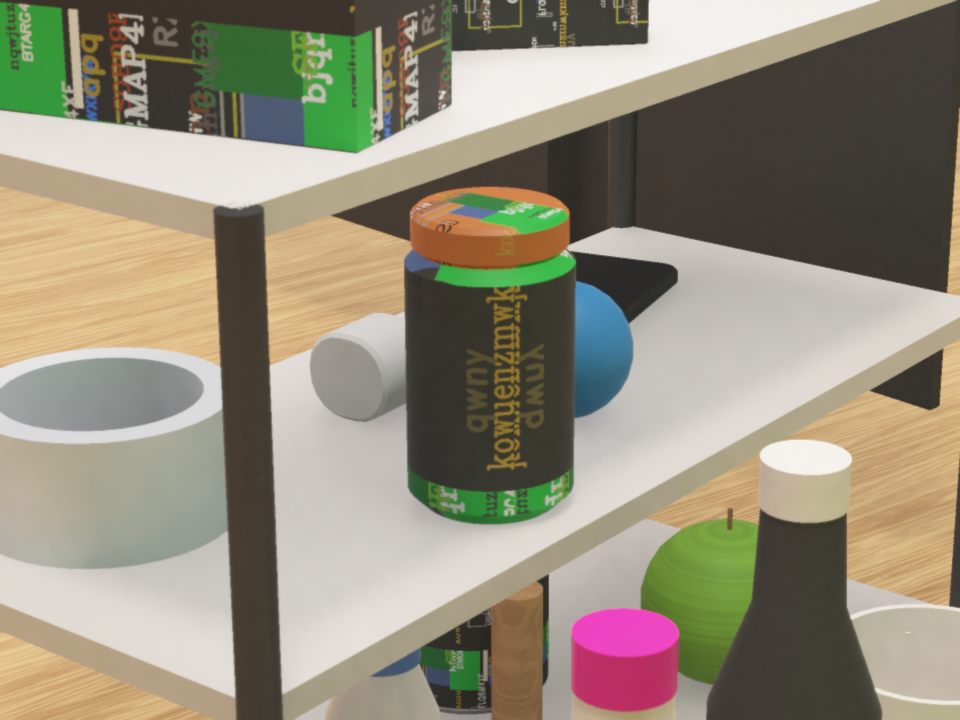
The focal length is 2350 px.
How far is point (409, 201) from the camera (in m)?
1.49
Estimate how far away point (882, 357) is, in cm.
103.2
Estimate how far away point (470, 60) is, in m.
0.86
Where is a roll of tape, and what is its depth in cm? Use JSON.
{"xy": [110, 472], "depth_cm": 81.9}
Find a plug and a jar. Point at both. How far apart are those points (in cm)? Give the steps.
Plug: at (361, 367), depth ≈ 95.1 cm
Jar: at (490, 354), depth ≈ 83.6 cm
Offset in the image plane ≈ 5.2 cm
Depth offset = 95.1 - 83.6 = 11.5 cm
Straight-line distance = sqrt(offset in the image plane^2 + depth offset^2) = sqrt(5.2^2 + 11.5^2) = 12.6 cm
